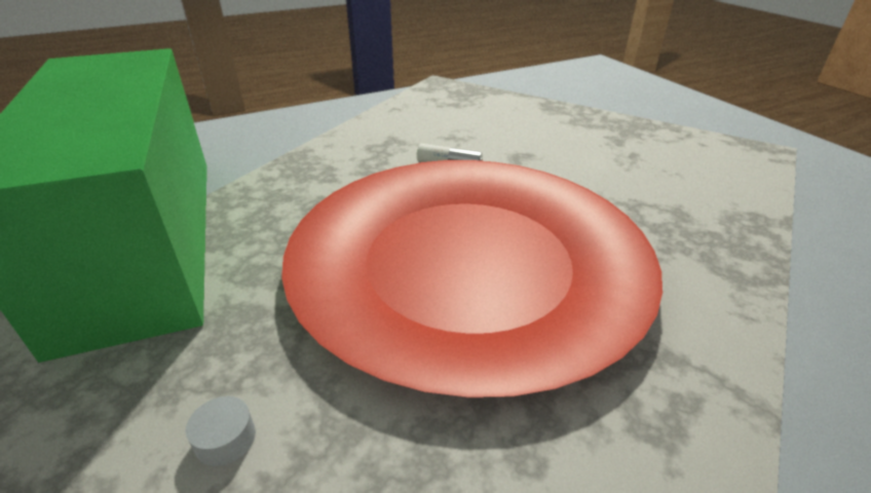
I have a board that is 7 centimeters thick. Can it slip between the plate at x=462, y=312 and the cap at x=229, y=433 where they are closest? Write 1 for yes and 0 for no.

0

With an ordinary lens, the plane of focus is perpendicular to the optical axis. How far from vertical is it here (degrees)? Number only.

37

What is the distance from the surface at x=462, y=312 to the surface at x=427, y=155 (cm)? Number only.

17

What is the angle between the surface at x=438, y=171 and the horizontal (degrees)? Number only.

10

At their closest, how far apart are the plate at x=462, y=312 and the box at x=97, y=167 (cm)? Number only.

4

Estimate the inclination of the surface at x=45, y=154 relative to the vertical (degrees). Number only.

90

